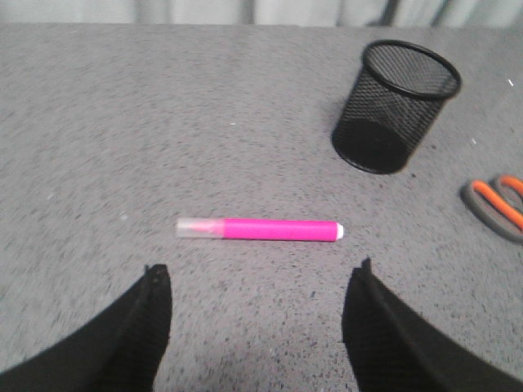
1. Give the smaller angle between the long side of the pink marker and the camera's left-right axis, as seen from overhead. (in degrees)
around 4 deg
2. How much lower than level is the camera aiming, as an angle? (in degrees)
around 49 deg
